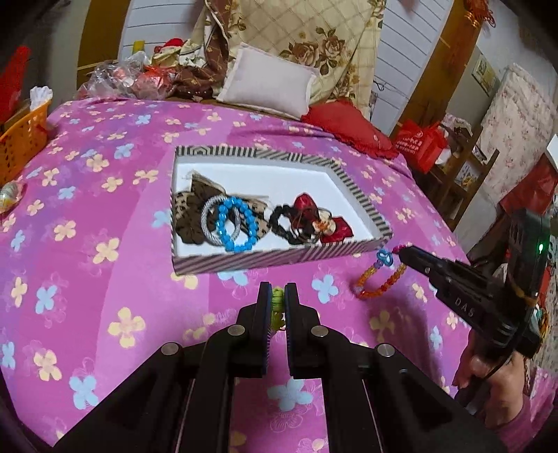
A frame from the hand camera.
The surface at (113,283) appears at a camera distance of 172mm.
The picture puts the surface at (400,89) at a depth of 947mm.
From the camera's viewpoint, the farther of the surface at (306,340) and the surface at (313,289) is the surface at (313,289).
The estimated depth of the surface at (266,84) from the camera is 756mm.
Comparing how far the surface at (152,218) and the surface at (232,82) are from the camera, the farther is the surface at (232,82).
